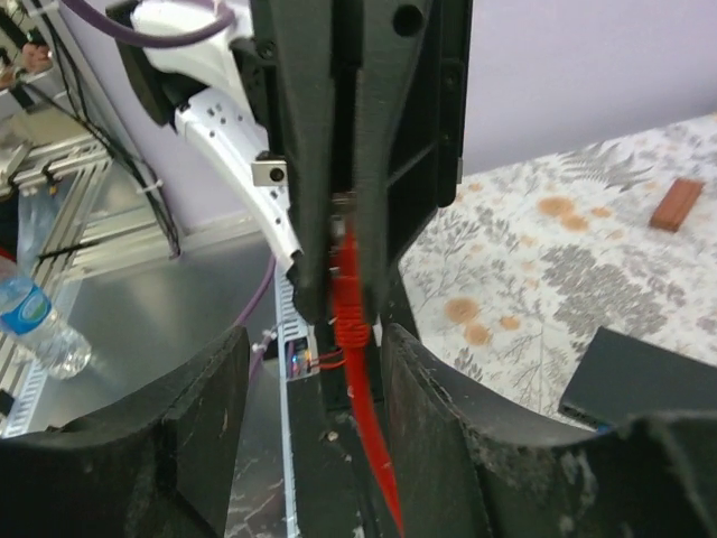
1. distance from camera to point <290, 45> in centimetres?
13.3
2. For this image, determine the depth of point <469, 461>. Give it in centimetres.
6.3
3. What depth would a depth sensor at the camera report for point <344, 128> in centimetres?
13.4
